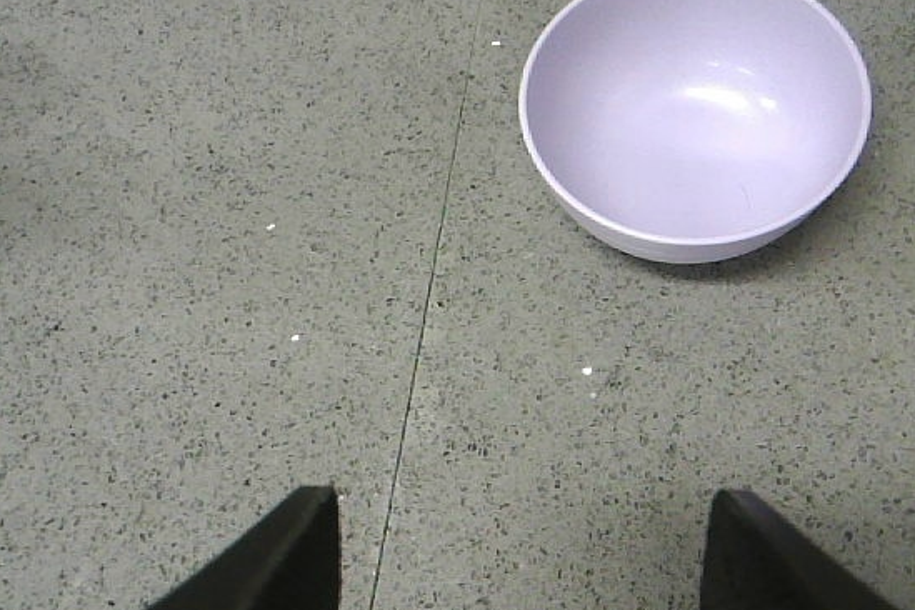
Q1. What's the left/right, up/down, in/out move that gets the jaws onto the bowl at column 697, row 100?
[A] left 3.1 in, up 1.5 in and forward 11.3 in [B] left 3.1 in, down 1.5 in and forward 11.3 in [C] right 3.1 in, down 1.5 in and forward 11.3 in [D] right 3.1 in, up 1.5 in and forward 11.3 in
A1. [D] right 3.1 in, up 1.5 in and forward 11.3 in

